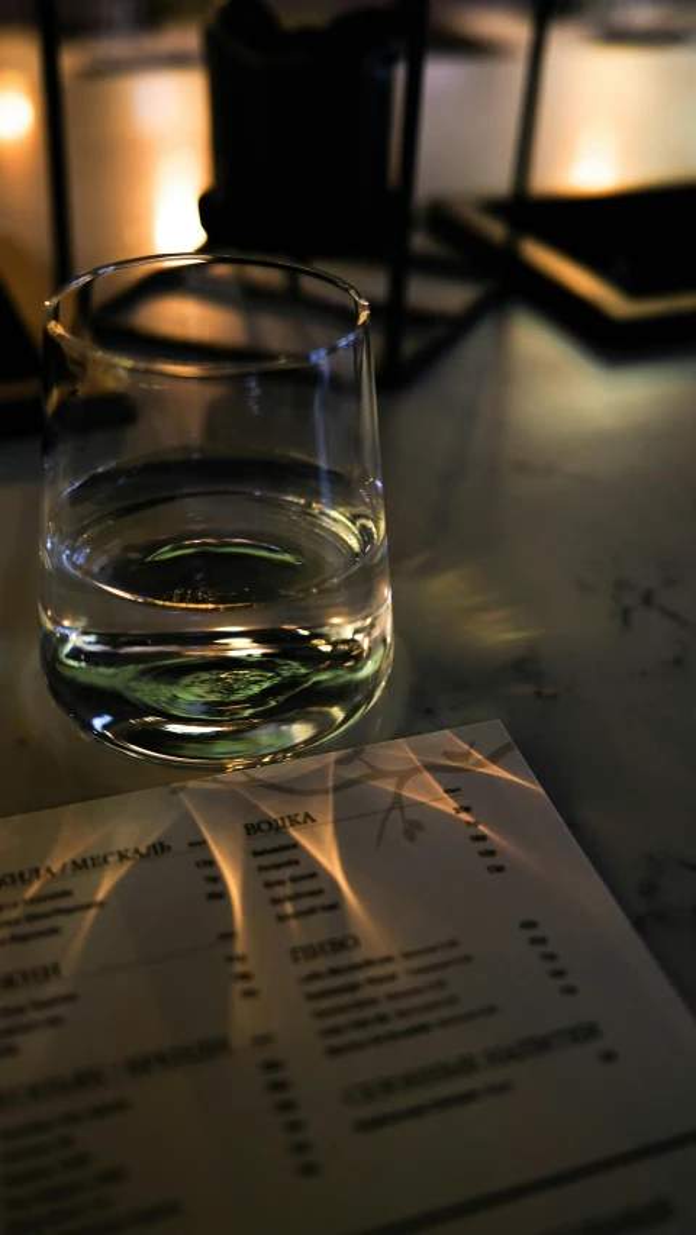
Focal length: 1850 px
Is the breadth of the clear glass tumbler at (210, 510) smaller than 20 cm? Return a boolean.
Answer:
true
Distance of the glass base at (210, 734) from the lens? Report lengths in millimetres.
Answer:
433 mm
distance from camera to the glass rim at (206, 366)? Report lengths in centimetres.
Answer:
39.3 cm
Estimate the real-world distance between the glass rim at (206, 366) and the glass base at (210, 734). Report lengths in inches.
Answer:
3.6 in
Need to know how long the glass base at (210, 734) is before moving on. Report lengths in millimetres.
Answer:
71 mm
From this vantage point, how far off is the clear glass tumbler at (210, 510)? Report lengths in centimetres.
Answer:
48.6 cm
